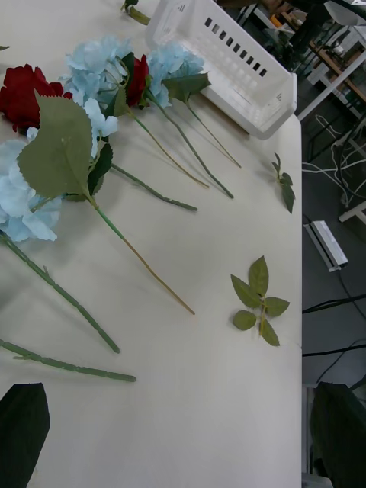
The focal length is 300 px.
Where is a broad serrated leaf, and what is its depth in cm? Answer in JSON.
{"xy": [244, 292], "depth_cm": 46.1}
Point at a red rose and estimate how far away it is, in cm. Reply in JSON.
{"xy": [18, 101], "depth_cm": 34.4}
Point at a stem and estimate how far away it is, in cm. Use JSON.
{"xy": [26, 258], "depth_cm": 30.3}
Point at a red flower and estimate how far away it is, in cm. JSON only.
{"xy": [140, 72], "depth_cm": 45.1}
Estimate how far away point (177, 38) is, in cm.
79.3
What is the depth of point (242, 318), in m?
0.428
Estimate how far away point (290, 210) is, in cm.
68.0
